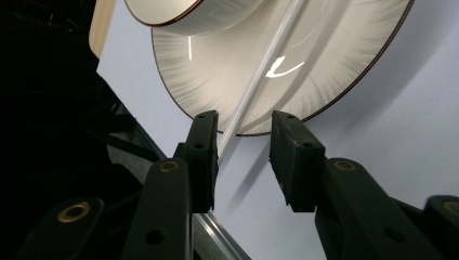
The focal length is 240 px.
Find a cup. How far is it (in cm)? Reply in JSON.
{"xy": [188, 17], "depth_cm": 11.5}
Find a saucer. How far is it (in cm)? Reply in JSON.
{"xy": [343, 30], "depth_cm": 13.2}
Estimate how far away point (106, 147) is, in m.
1.272
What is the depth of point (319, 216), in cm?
7.3
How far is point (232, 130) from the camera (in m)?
0.156
